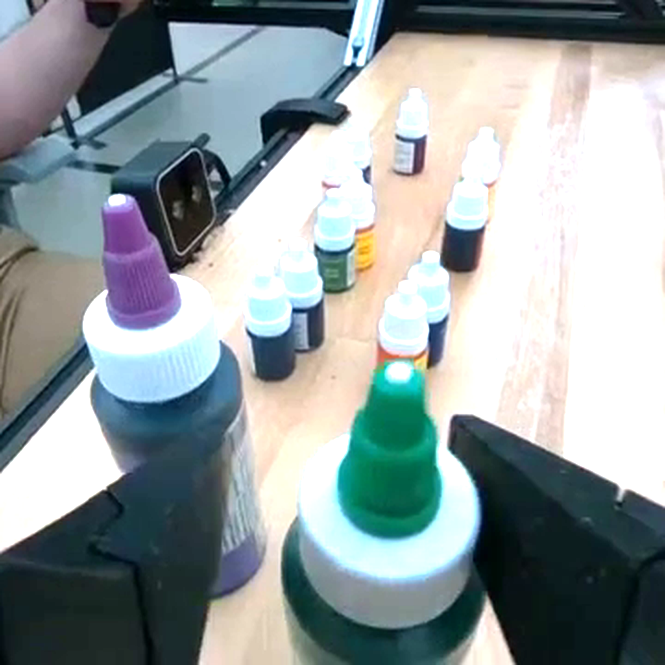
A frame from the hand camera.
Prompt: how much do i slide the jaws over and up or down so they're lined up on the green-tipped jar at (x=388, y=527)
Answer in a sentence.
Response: The sideways and vertical offset from the gripper's axis to the green-tipped jar at (x=388, y=527) is 0.2 inches right and 0.0 inches down.

